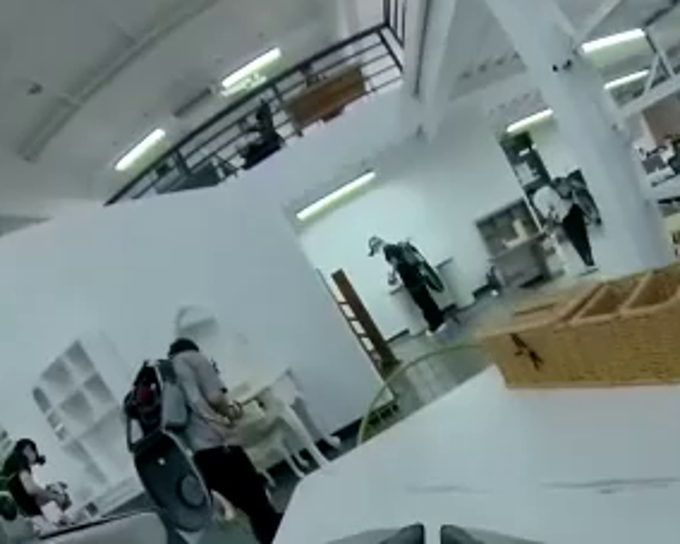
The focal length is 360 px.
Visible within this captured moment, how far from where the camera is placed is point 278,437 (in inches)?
96.98

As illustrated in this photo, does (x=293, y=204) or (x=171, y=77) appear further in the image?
(x=171, y=77)

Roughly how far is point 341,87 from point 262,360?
10.837 ft

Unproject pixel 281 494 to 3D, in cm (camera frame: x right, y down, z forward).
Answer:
(-49.9, 157.6, 235.3)

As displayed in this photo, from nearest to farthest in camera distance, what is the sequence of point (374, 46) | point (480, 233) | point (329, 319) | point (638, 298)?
point (638, 298) → point (329, 319) → point (374, 46) → point (480, 233)

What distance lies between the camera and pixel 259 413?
7.852 ft

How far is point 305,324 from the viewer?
280.9 centimetres

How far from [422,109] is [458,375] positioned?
10.493 feet

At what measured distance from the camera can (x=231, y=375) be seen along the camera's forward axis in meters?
2.824

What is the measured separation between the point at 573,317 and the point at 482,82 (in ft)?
14.782

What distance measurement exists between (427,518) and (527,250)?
5.211m

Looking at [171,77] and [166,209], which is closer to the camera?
[166,209]

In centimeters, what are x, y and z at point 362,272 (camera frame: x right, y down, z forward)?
(32.2, -0.5, 530.8)

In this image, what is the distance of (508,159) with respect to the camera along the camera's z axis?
16.495 ft

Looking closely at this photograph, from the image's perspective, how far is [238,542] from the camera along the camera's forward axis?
6.864 ft

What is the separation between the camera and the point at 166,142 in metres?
7.275

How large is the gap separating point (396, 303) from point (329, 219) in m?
1.548

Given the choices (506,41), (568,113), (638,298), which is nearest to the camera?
(638,298)

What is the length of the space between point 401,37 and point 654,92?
146.23 inches

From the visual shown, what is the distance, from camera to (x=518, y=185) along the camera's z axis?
4989 millimetres

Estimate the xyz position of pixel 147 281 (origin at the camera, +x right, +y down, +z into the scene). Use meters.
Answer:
(-1.561, 0.033, 2.937)

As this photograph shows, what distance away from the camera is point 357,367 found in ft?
8.975
